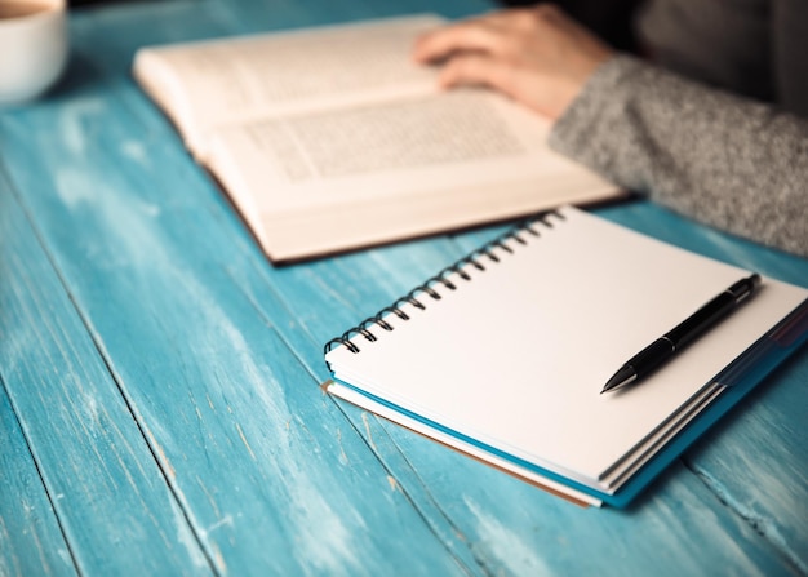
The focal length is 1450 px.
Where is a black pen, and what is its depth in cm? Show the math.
Position in the image: (683, 333)
Edges: (602, 394), (759, 278)
Span in the image = √((759 - 602)² + (394 - 278)²) = 195 px
True span ≈ 9.1 cm
Depth = focal length · true span / span in the image = 1450 · 9.1 / 195 = 67.7 cm
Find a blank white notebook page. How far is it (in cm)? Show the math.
Position in the image: (559, 344)
Edges: (338, 378), (803, 297)
Span in the image = √((803 - 338)² + (378 - 297)²) = 472 px
True span ≈ 22.0 cm
Depth = focal length · true span / span in the image = 1450 · 22.0 / 472 = 67.6 cm
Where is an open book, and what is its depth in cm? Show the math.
Position in the image: (355, 136)
Edges: (138, 81), (615, 194)
Span in the image = √((615 - 138)² + (194 - 81)²) = 490 px
True span ≈ 28.8 cm
Depth = focal length · true span / span in the image = 1450 · 28.8 / 490 = 85.2 cm
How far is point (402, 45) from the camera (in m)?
0.995
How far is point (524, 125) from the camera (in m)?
0.893
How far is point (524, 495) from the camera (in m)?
0.628
